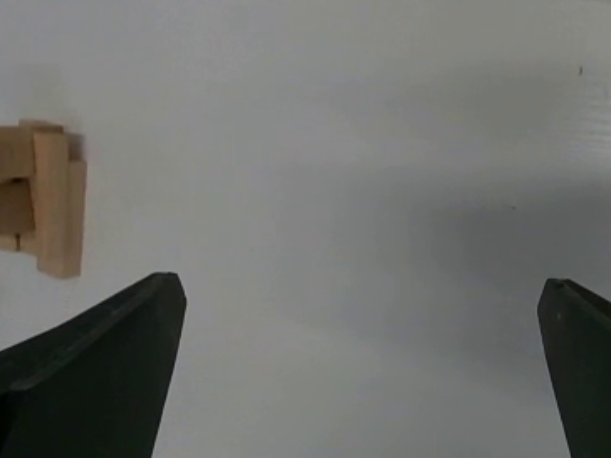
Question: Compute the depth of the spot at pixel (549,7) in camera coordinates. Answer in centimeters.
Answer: about 26.1 cm

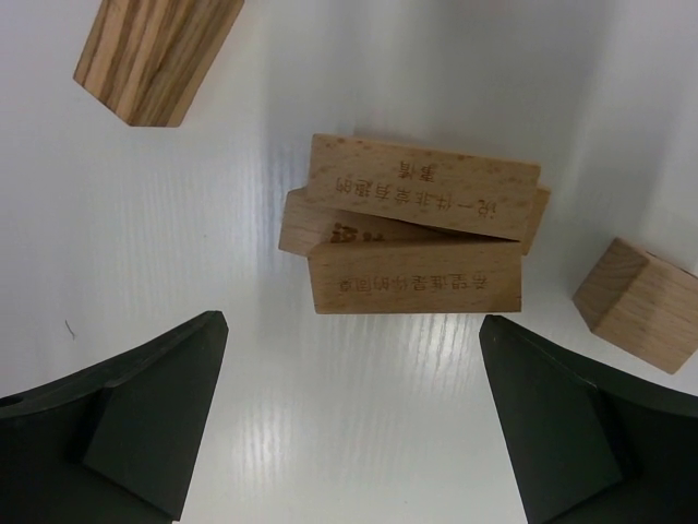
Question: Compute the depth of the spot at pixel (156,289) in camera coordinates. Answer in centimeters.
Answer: about 21.4 cm

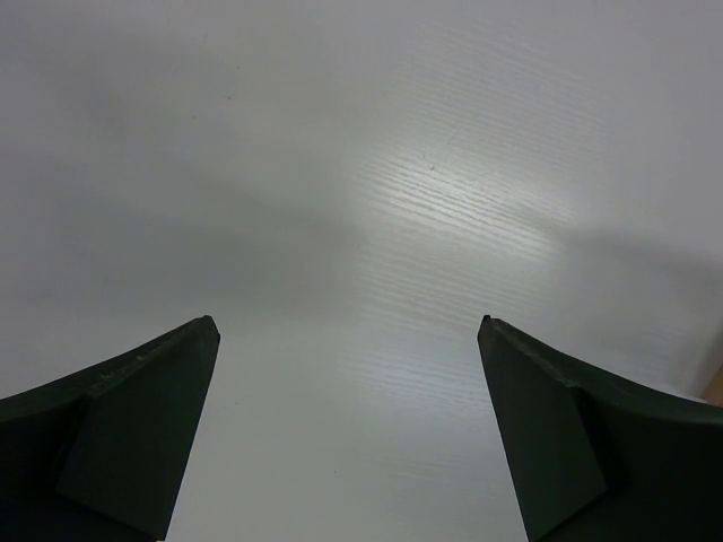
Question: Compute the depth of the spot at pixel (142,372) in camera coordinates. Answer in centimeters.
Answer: about 9.9 cm

